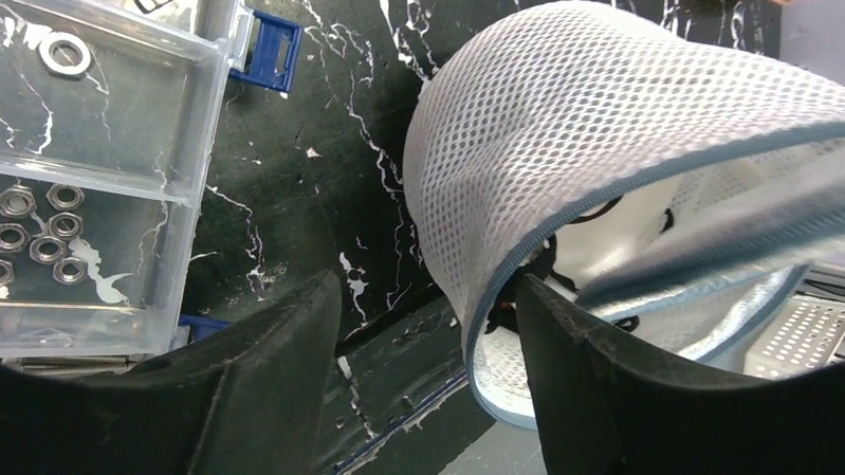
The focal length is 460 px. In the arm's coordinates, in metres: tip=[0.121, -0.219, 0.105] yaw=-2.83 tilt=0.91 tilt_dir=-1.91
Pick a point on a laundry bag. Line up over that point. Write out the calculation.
Laundry bag: pixel (642, 167)
Where the gripper would land: (426, 279)
Error right in the image: about 0.027 m
Error up in the image: about 0.039 m
Image right, in the arm's axes = (cos(yaw), sin(yaw)) = (cos(-2.83), sin(-2.83)) = (-0.952, -0.307)
Image up, in the arm's axes = (-sin(yaw), cos(yaw)) = (0.307, -0.952)
Move = error right * image right + error up * image up = 0.027 * (-0.952, -0.307) + 0.039 * (0.307, -0.952) = (-0.014, -0.045) m
Target = tip + move = (0.121, -0.219) + (-0.014, -0.045) = (0.107, -0.264) m
Distance to move = sqrt((-0.014)^2 + (-0.045)^2) = 0.047 m
Lined up to begin with (within 0.02 m)? 0.047 >= 0.02, so no
